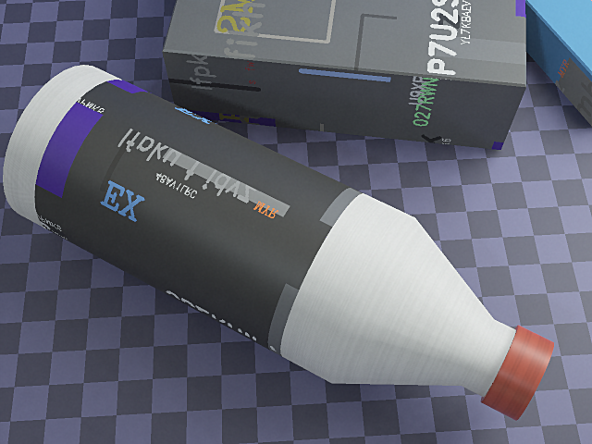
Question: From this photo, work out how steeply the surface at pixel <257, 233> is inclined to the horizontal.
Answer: 20°

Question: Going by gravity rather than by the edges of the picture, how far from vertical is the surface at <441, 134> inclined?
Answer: 0°

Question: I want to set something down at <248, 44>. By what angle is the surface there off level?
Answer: 0°

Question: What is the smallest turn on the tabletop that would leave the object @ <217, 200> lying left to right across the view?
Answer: 29°

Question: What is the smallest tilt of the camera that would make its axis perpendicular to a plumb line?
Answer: 62°

